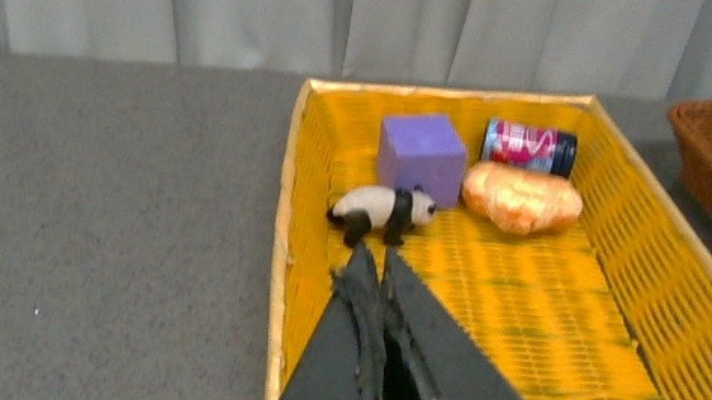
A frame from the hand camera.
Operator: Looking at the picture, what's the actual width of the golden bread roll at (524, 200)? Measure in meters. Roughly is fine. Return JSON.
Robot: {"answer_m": 0.05}
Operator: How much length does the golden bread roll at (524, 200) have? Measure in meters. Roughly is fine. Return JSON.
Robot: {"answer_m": 0.09}
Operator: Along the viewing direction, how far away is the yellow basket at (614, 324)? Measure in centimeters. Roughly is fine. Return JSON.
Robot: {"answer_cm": 43}
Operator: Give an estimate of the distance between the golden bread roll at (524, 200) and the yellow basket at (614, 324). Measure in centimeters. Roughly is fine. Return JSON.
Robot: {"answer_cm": 11}
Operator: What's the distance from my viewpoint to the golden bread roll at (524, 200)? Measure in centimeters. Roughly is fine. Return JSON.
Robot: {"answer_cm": 47}
